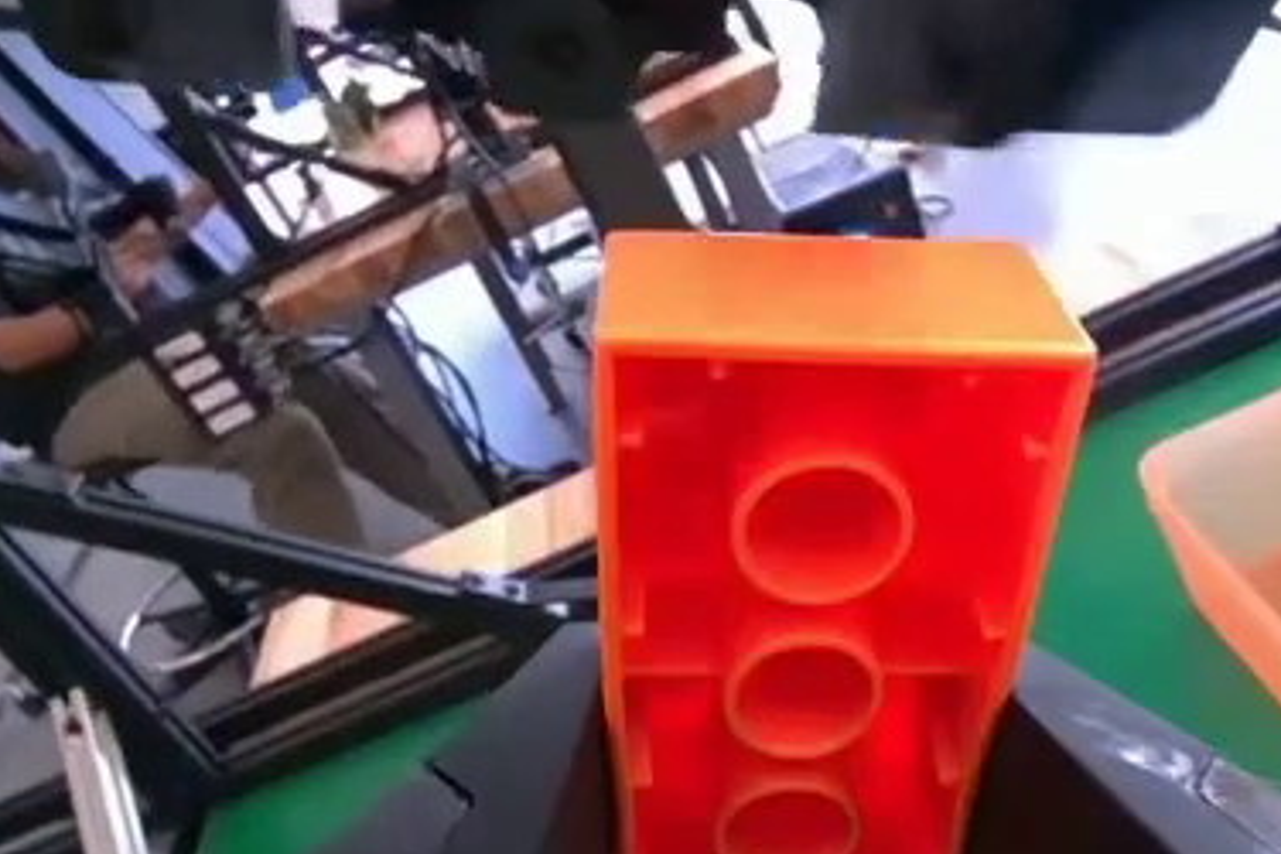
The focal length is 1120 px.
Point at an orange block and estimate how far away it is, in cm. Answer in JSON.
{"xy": [838, 380], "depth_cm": 7.5}
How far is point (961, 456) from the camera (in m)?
0.078
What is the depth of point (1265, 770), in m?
0.389
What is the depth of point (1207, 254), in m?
0.660
